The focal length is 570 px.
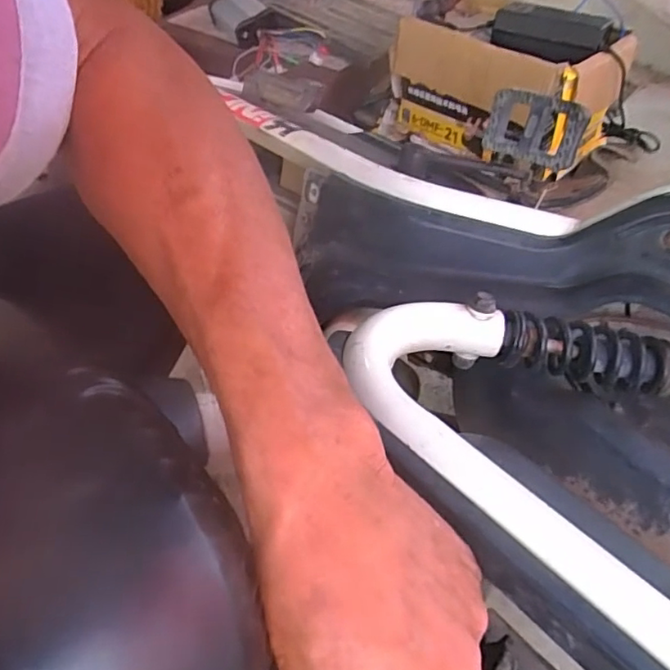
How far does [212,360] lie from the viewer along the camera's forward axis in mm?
221

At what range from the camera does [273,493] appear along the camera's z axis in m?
0.207

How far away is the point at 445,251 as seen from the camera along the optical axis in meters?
0.475

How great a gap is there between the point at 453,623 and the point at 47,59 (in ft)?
0.865

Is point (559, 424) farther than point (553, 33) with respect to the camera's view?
No

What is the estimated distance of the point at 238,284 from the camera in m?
0.227

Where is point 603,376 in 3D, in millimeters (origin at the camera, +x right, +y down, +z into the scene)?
(193, 30, 416)

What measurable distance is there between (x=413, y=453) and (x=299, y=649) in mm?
105

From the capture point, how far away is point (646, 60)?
1272 millimetres

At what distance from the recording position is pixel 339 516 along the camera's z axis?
0.679 feet

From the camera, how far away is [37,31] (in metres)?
0.218

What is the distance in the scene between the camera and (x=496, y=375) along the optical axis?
1.423 feet

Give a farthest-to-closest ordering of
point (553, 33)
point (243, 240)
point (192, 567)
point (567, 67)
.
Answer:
point (553, 33)
point (567, 67)
point (243, 240)
point (192, 567)

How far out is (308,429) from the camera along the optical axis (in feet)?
0.699

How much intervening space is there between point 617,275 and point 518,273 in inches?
2.88

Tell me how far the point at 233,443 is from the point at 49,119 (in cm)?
15.4

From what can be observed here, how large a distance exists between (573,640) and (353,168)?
0.402 m

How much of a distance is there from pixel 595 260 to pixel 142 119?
0.360m

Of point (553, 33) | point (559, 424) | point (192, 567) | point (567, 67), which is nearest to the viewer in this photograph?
point (192, 567)

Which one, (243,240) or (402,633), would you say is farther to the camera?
(243,240)

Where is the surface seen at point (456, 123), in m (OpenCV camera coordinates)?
(0.212, -0.369, 0.991)

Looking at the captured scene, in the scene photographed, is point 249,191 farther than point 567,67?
No

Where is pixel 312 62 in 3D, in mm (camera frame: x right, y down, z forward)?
(-43, -523, 1085)
